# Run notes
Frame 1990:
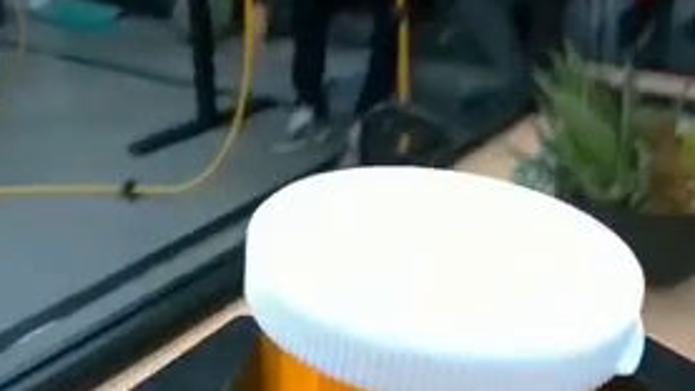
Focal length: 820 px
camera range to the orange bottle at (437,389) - 0.08 metres
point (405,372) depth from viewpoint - 0.08 metres
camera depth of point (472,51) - 2.12 metres
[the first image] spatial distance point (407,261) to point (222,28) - 3.32 metres
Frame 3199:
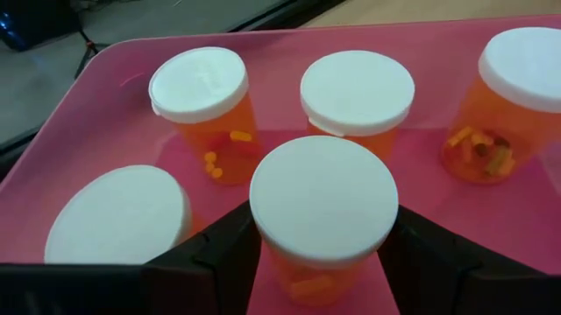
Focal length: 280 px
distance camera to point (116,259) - 0.08 metres
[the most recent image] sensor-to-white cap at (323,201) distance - 0.08 metres
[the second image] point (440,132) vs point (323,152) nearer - point (323,152)
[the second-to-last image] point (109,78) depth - 3.59 metres
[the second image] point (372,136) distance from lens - 0.11 metres
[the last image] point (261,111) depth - 0.19 metres
